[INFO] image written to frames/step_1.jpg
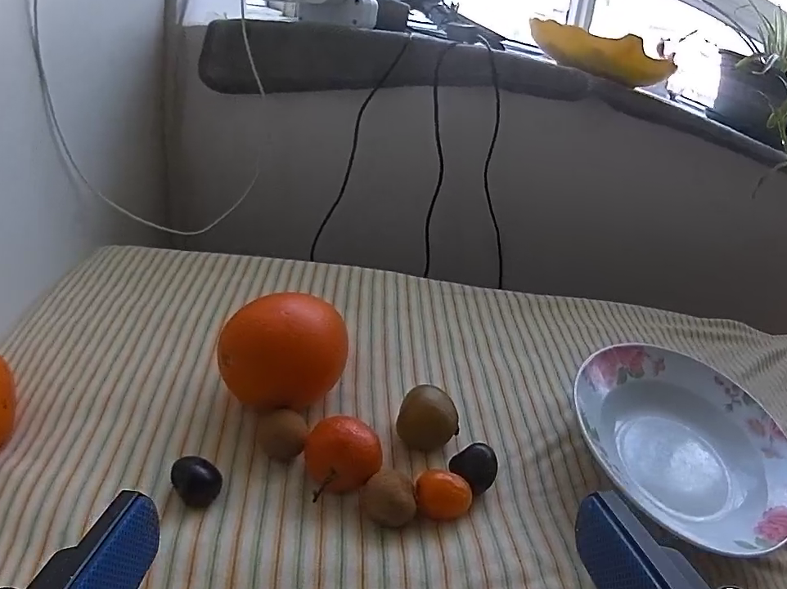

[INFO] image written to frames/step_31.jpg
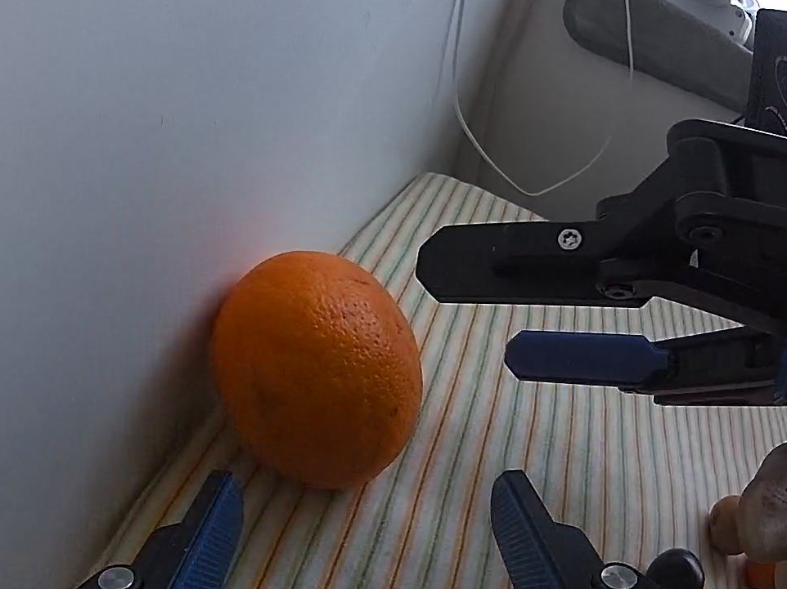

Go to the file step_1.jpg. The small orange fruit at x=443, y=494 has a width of 1 inch.
